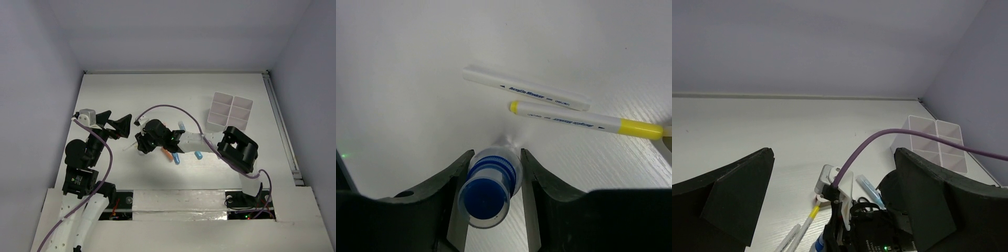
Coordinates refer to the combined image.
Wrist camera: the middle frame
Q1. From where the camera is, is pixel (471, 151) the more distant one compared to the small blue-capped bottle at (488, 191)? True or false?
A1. true

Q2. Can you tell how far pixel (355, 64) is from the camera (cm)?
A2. 25.0 cm

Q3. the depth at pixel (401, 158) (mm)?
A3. 229 mm

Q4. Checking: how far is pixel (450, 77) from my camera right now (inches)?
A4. 8.4 in

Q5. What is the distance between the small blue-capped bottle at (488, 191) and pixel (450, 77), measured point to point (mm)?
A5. 155 mm

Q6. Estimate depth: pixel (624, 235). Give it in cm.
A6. 2.9 cm

